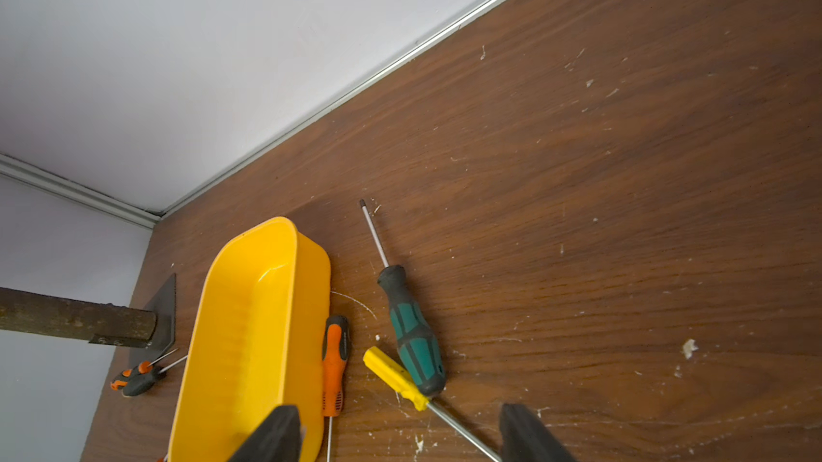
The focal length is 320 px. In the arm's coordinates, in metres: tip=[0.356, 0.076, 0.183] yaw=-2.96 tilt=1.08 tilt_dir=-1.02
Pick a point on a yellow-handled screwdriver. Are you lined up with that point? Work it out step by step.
Yellow-handled screwdriver: at (385, 367)
Spot straight below the gripper: (531, 430)
Error right in the picture ≈ -0.107 m
Error up in the picture ≈ 0.044 m
Picture right, in the arm's axes = (cos(yaw), sin(yaw)) = (cos(-2.96), sin(-2.96)) = (-0.984, -0.181)
Picture up, in the arm's axes = (-sin(yaw), cos(yaw)) = (0.181, -0.984)
Move = error right · picture right + error up · picture up = -0.107 · (-0.984, -0.181) + 0.044 · (0.181, -0.984) = (0.113, -0.024) m
New position = tip + move = (0.356, 0.076) + (0.113, -0.024) = (0.469, 0.052) m
Distance to move = √(0.113² + (-0.024)²) = 0.116 m
Lined up (within 0.02 m)? 0.116 ≥ 0.02, so no
